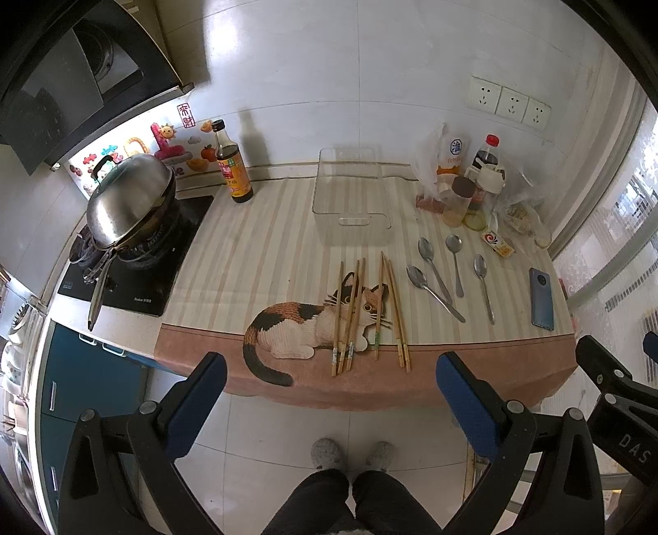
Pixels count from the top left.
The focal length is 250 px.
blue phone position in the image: x=541, y=298
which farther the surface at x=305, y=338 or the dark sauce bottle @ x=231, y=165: The dark sauce bottle @ x=231, y=165
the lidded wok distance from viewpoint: 41.4 centimetres
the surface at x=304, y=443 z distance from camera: 96.8 centimetres
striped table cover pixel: x=255, y=254
